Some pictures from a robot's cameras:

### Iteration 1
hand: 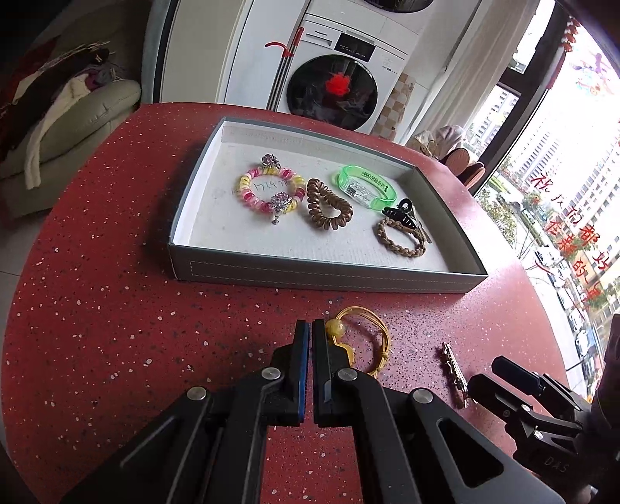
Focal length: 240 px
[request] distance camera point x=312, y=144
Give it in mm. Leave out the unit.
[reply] 283
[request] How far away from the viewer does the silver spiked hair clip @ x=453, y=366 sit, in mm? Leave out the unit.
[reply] 163
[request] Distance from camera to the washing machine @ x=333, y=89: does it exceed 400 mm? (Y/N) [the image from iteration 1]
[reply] Y.

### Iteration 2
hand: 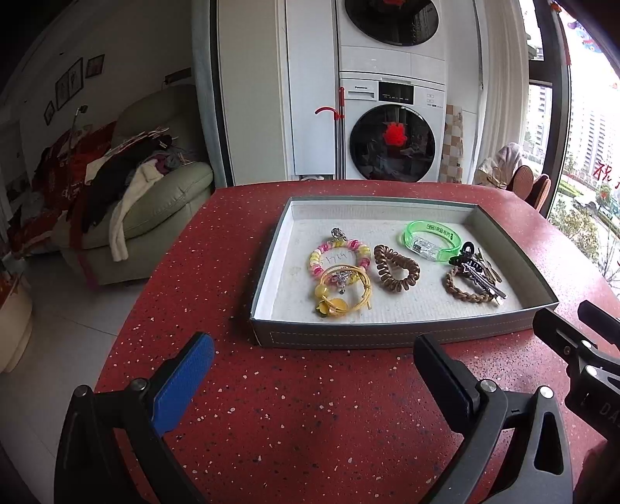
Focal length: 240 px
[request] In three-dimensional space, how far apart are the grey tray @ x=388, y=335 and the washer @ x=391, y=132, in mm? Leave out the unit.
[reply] 1256
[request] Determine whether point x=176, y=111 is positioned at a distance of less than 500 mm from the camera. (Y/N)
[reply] N.
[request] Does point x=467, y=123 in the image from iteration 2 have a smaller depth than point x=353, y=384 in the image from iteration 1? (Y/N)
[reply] N.
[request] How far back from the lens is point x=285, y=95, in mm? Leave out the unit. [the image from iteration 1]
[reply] 1005

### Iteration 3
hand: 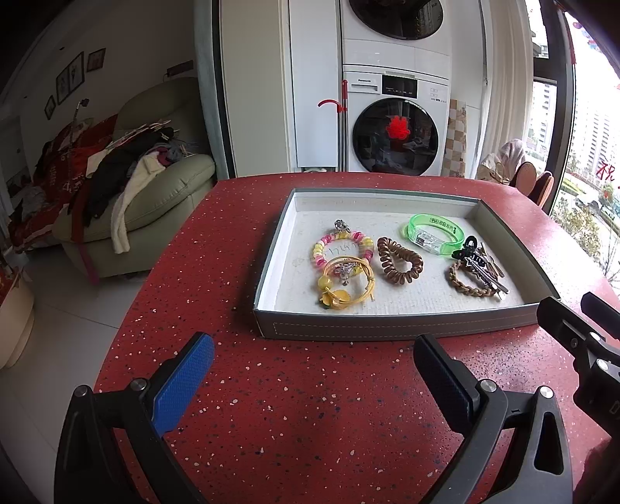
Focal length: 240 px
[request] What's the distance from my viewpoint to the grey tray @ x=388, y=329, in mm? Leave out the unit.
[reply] 160
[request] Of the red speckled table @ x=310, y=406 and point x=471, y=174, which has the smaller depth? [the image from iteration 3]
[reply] red speckled table @ x=310, y=406
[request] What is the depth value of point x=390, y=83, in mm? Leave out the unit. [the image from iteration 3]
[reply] 914
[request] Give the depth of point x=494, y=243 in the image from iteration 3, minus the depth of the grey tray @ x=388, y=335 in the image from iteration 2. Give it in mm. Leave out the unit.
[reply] 103
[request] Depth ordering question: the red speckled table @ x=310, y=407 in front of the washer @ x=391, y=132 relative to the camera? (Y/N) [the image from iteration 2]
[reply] Y.
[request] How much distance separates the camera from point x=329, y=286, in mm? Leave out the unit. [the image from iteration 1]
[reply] 168
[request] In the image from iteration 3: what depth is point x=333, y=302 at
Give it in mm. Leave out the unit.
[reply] 194
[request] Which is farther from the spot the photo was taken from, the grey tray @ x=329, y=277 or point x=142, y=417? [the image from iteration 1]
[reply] grey tray @ x=329, y=277
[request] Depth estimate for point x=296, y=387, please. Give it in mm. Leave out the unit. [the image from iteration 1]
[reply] 74
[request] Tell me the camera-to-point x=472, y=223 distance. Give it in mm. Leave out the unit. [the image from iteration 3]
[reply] 301
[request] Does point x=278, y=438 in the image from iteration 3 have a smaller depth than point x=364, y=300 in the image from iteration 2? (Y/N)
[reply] Y.
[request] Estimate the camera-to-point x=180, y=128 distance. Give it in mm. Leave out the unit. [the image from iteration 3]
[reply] 1020
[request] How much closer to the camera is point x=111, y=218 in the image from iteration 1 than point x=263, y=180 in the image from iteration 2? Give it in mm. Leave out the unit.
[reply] 895
